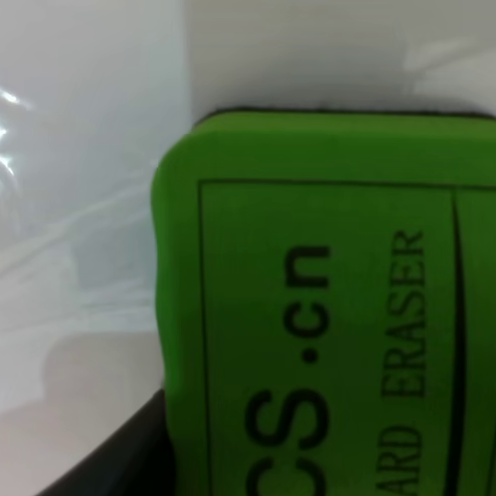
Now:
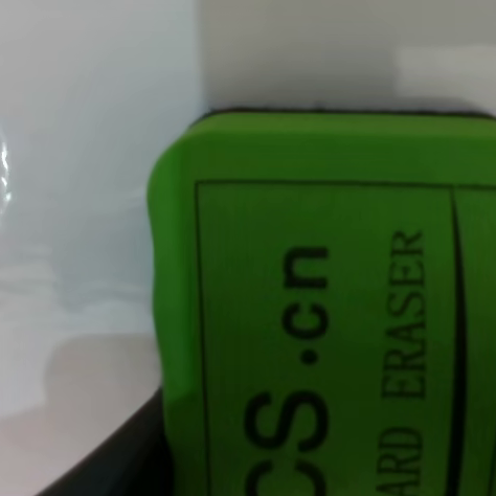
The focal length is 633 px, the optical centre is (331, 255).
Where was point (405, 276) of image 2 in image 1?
moved
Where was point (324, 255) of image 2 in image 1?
moved
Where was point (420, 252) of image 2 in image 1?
moved
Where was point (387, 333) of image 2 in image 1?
moved
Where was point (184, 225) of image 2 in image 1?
moved
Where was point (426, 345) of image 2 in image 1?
moved
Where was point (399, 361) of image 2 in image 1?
moved
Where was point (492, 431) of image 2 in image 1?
moved
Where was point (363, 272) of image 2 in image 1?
moved
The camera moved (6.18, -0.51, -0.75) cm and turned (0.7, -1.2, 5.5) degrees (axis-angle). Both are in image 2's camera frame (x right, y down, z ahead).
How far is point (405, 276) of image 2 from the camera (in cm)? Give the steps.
Same point in image 1: it moved, so can't triangulate
Depth ≈ 8.5 cm
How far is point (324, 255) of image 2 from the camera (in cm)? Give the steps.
Same point in image 1: it moved, so can't triangulate
Depth ≈ 8.4 cm
